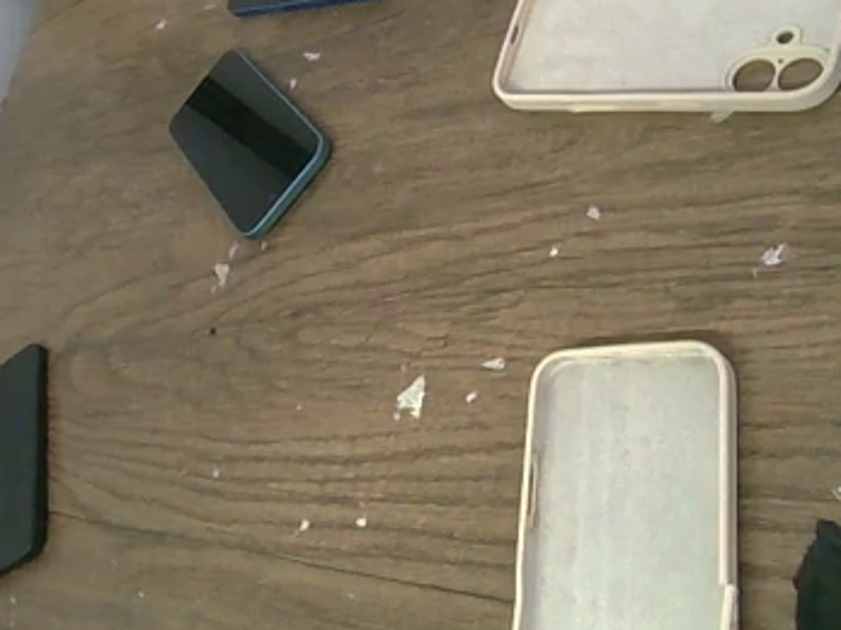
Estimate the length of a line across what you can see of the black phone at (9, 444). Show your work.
Real size ≈ 14.6 cm
Edge pixels: (1, 575), (16, 355)
Size in pixels = √((16 - 1)² + (575 - 355)²) = 221 px
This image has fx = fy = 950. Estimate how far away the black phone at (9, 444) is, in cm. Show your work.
Distance = focal length × real size / size in pixels = 950 × 14.6 / 221 = 62.8 cm
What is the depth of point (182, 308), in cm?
55.0
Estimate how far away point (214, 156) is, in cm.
57.4
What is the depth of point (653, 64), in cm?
40.0
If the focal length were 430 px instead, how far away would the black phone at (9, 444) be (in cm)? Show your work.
Distance = focal length × real size / size in pixels = 430 × 14.6 / 221 = 28.4 cm
